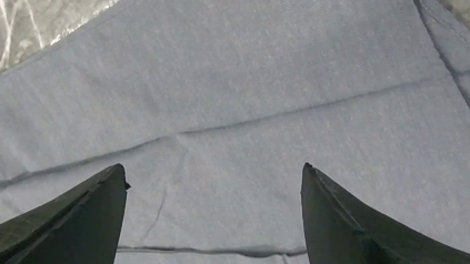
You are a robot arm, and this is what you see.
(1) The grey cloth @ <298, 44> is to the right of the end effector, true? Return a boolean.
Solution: true
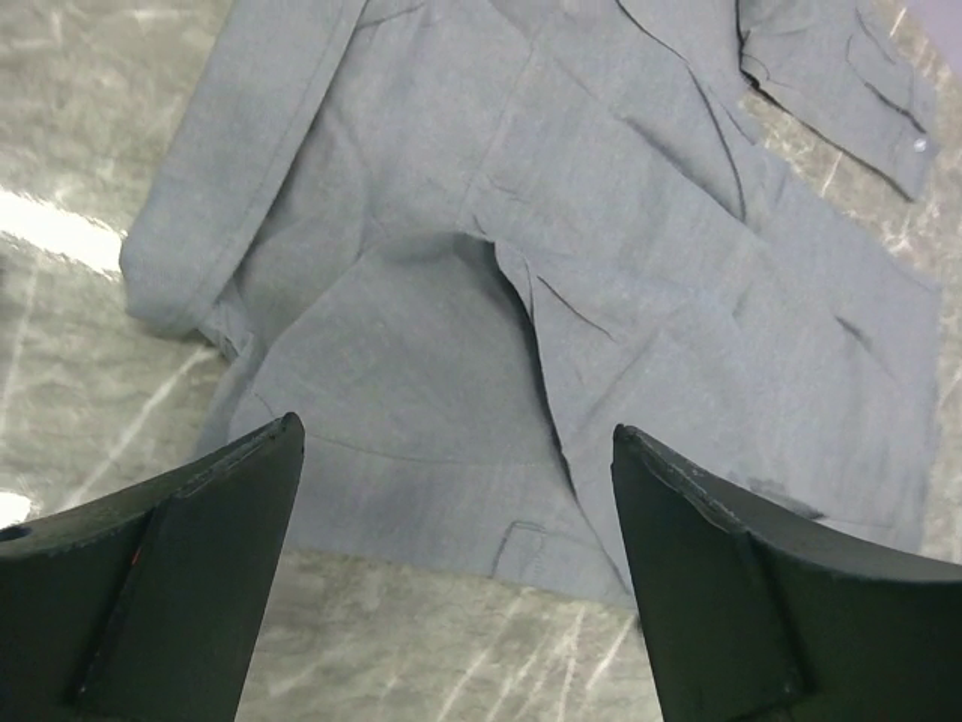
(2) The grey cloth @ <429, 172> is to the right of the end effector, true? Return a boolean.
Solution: false
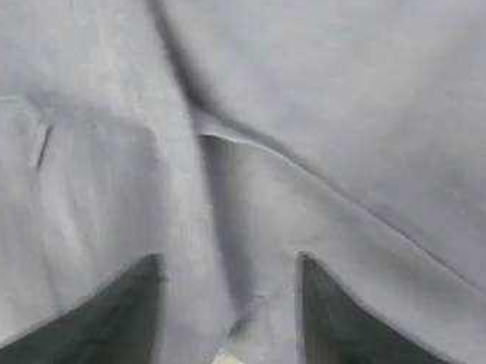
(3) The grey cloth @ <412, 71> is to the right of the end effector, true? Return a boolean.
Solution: true
